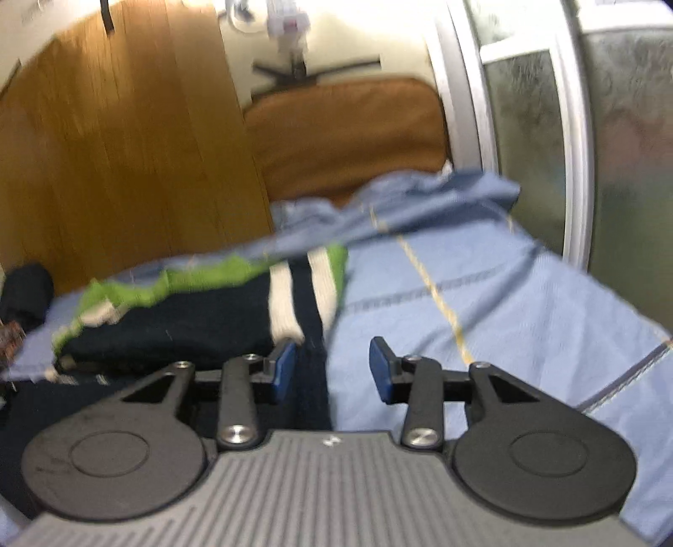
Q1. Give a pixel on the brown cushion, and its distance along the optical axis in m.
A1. (349, 135), 0.442 metres

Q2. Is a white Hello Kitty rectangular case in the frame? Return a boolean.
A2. False

